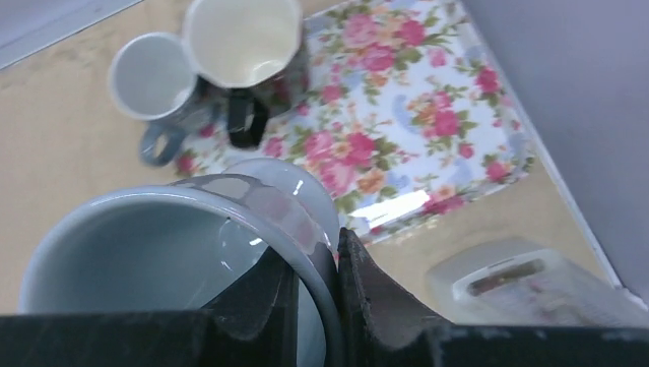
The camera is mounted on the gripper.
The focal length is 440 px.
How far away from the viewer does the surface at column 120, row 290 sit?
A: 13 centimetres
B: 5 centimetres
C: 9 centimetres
A
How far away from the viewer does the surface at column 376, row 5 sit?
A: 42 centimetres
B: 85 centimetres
A
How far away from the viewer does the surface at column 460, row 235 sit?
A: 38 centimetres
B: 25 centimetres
A
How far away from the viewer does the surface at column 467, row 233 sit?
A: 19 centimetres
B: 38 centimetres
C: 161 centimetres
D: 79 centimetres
B
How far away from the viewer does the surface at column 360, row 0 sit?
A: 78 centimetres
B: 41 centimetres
B
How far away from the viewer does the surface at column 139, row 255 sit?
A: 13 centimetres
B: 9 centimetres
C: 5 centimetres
A
